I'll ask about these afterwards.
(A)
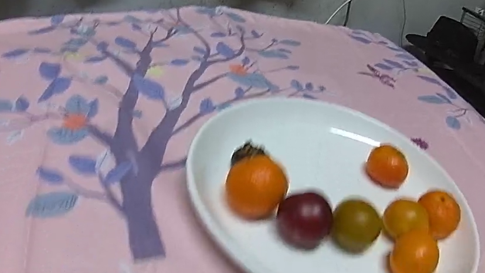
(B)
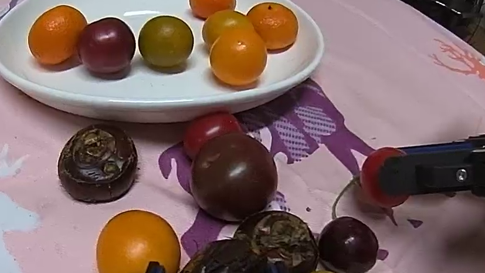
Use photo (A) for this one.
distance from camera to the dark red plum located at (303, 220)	23.1 cm
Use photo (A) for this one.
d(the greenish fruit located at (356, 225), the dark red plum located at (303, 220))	4.2 cm
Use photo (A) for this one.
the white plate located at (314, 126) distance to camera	36.4 cm
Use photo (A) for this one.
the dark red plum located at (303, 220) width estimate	3.8 cm
